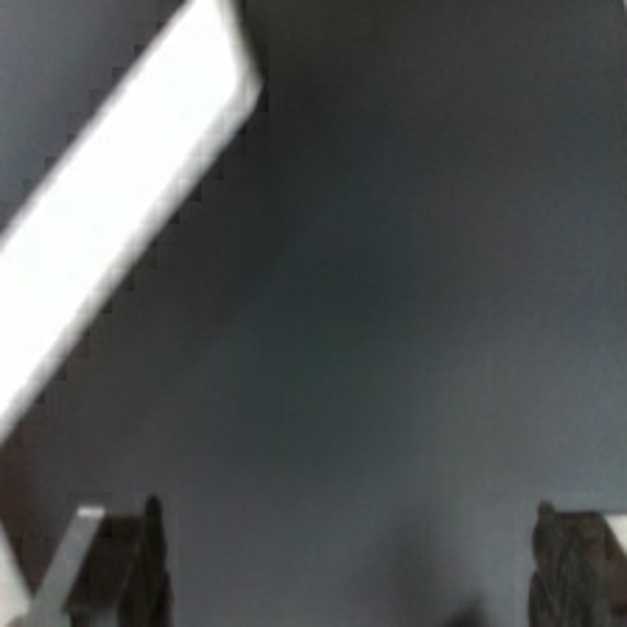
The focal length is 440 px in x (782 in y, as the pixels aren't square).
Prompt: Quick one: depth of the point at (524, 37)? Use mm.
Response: about 170 mm

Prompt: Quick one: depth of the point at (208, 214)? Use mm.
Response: about 181 mm

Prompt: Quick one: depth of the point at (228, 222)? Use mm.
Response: about 181 mm

